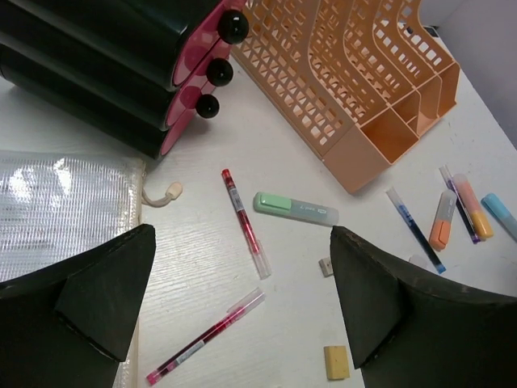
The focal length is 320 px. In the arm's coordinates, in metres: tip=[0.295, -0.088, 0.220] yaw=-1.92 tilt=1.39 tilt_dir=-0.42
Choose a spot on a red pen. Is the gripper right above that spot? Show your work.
Red pen: at (257, 252)
Going straight down, the gripper lands at: (177, 305)
Offset right in the picture ≈ 0.084 m
Offset up in the picture ≈ 0.064 m
Picture right, in the arm's axes = (cos(yaw), sin(yaw)) = (cos(-1.92), sin(-1.92)) = (-0.342, -0.940)
Picture up, in the arm's axes = (-sin(yaw), cos(yaw)) = (0.940, -0.342)
Move = offset right · picture right + offset up · picture up = 0.084 · (-0.342, -0.940) + 0.064 · (0.940, -0.342) = (0.031, -0.101) m
New position = tip + move = (0.295, -0.088) + (0.031, -0.101) = (0.326, -0.189) m
Distance to move = √(0.031² + (-0.101)²) = 0.106 m
Lined up (within 0.02 m)? 0.106 ≥ 0.02, so no
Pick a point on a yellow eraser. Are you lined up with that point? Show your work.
Yellow eraser: at (336, 359)
Going straight down, the gripper lands at: (177, 305)
Offset right in the picture ≈ 0.176 m
Offset up in the picture ≈ -0.049 m
Picture right, in the arm's axes = (cos(yaw), sin(yaw)) = (cos(-1.92), sin(-1.92)) = (-0.342, -0.940)
Picture up, in the arm's axes = (-sin(yaw), cos(yaw)) = (0.940, -0.342)
Move = offset right · picture right + offset up · picture up = 0.176 · (-0.342, -0.940) + (-0.049) · (0.940, -0.342) = (-0.106, -0.149) m
New position = tip + move = (0.295, -0.088) + (-0.106, -0.149) = (0.189, -0.237) m
Distance to move = √((-0.106)² + (-0.149)²) = 0.183 m
Lined up (within 0.02 m)? 0.183 ≥ 0.02, so no
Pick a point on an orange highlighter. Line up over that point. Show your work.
Orange highlighter: at (440, 232)
Going straight down, the gripper lands at: (177, 305)
Offset right in the picture ≈ 0.375 m
Offset up in the picture ≈ 0.125 m
Picture right, in the arm's axes = (cos(yaw), sin(yaw)) = (cos(-1.92), sin(-1.92)) = (-0.342, -0.940)
Picture up, in the arm's axes = (-sin(yaw), cos(yaw)) = (0.940, -0.342)
Move = offset right · picture right + offset up · picture up = 0.375 · (-0.342, -0.940) + 0.125 · (0.940, -0.342) = (-0.011, -0.395) m
New position = tip + move = (0.295, -0.088) + (-0.011, -0.395) = (0.284, -0.483) m
Distance to move = √((-0.011)² + (-0.395)²) = 0.395 m
Lined up before the move (within 0.02 m)? 0.395 ≥ 0.02, so no
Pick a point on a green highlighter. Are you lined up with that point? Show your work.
Green highlighter: at (268, 204)
Going straight down, the gripper lands at: (177, 305)
Offset right in the picture ≈ 0.095 m
Offset up in the picture ≈ 0.124 m
Picture right, in the arm's axes = (cos(yaw), sin(yaw)) = (cos(-1.92), sin(-1.92)) = (-0.342, -0.940)
Picture up, in the arm's axes = (-sin(yaw), cos(yaw)) = (0.940, -0.342)
Move = offset right · picture right + offset up · picture up = 0.095 · (-0.342, -0.940) + 0.124 · (0.940, -0.342) = (0.084, -0.132) m
New position = tip + move = (0.295, -0.088) + (0.084, -0.132) = (0.379, -0.220) m
Distance to move = √(0.084² + (-0.132)²) = 0.156 m
Lined up (within 0.02 m)? 0.156 ≥ 0.02, so no
